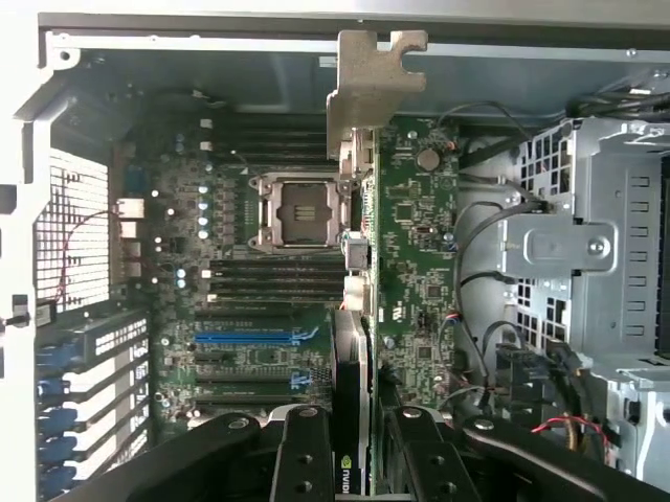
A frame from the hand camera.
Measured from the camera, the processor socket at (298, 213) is 38.1 centimetres away.
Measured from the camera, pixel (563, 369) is 30.5 centimetres away.
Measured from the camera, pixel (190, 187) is 38.0 centimetres away.
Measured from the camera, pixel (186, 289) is 38.3 centimetres away.
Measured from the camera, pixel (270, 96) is 34.6 centimetres away.
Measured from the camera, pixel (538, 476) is 8.5 centimetres away.
